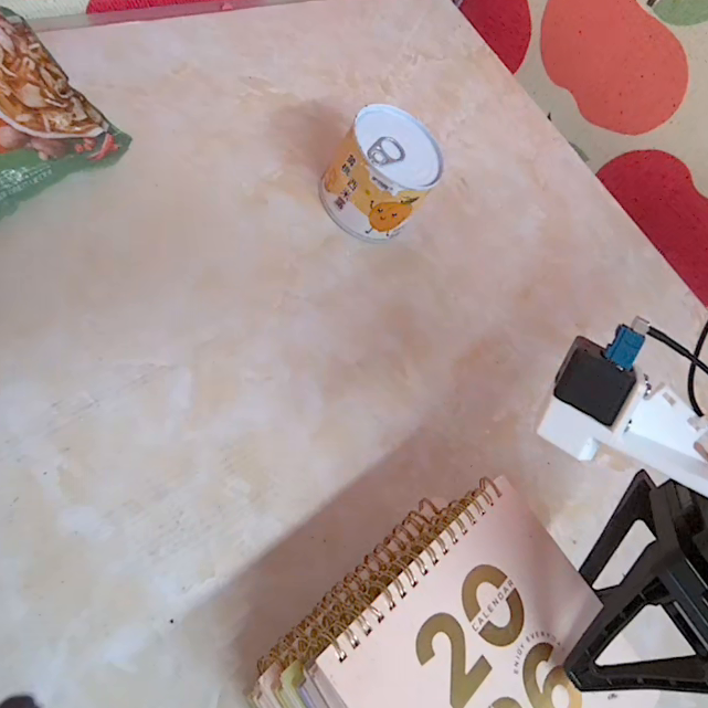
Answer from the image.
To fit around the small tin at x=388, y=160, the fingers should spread 2.7 inches.
